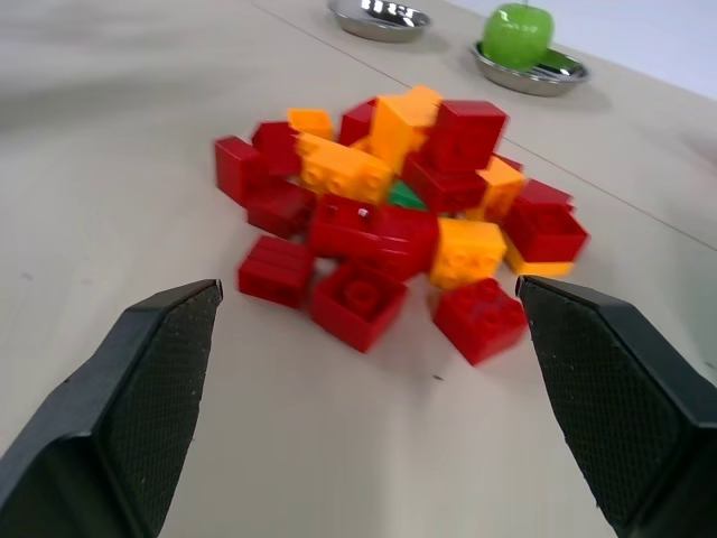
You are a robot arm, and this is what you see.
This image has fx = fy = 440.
Ranking the surface at 362,192 and the surface at 295,314 by distance from the camera, which comes out farther?
surface at 362,192

Is the separation between the surface at 271,251 and the camera under 0.3 m? True or false?
true

At what distance from the camera does the surface at 463,108 appear, in m? Just the number.
0.217

Need depth of the surface at 219,263 from the camera. Report lengths in m. Just the number.
0.225

Depth-wise, which is further back, the surface at 577,405 or the surface at 690,230?
surface at 690,230

what is distance between the surface at 271,251 and the surface at 219,263
Report lengths in m. Just the number.
0.032

Between the surface at 577,405 and the surface at 295,314, how far is it, in m? Just the number.
0.151

What is the true 3D distance from the surface at 463,108 to the surface at 362,192, in m? Just the number.
0.070

